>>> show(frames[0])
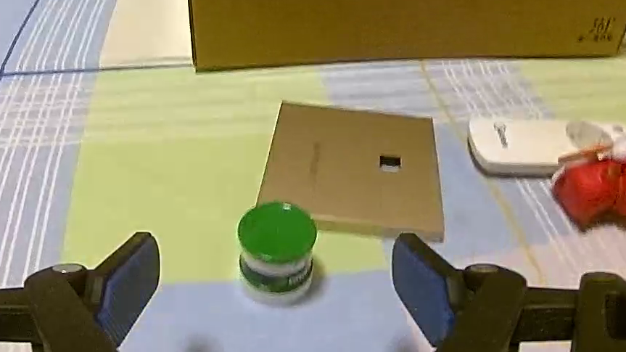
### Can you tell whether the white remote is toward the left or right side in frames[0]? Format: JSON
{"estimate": "right"}

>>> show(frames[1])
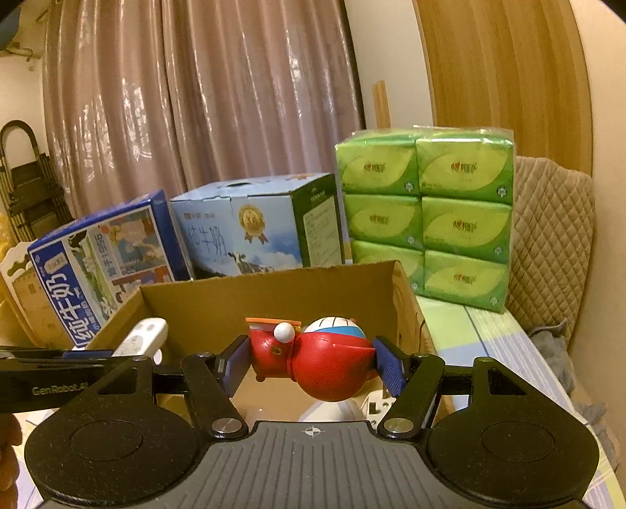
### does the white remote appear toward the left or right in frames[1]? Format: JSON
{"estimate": "left"}

